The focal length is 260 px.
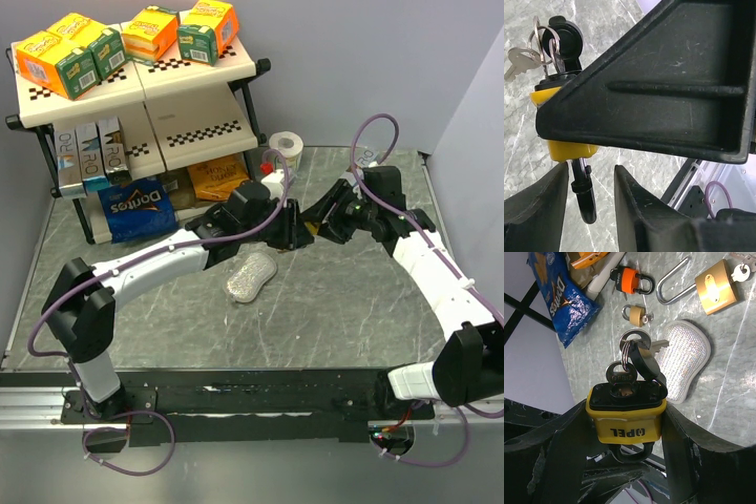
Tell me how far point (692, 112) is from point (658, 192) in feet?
1.335

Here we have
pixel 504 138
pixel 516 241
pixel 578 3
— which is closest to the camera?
pixel 516 241

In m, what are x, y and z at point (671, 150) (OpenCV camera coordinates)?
(0.015, 0.009, 0.095)

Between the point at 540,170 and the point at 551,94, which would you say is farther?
the point at 540,170

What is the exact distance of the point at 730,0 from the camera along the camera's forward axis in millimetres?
96

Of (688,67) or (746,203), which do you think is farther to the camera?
(746,203)

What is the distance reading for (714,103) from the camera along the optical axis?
0.319 ft

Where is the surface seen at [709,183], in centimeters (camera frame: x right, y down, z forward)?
(17.1, 12.5, 56.7)

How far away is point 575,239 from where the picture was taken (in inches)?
13.65

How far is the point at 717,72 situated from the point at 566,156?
7.1 cm

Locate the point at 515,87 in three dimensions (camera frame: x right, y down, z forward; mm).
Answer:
(-154, -52, 330)

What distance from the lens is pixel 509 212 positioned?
7.2 centimetres

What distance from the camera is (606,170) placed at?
0.403 metres

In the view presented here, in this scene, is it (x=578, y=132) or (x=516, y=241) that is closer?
(x=516, y=241)

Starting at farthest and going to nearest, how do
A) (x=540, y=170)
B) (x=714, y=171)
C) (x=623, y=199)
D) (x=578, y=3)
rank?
(x=714, y=171) → (x=578, y=3) → (x=540, y=170) → (x=623, y=199)

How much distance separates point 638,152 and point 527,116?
0.205 metres

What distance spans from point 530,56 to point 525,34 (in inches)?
10.58

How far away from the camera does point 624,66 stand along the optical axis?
100 mm

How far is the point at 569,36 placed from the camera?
133 millimetres

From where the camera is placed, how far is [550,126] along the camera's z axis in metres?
0.103

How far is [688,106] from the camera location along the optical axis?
0.322 feet

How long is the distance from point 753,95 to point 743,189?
0.653 m

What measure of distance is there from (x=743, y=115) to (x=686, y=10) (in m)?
0.043
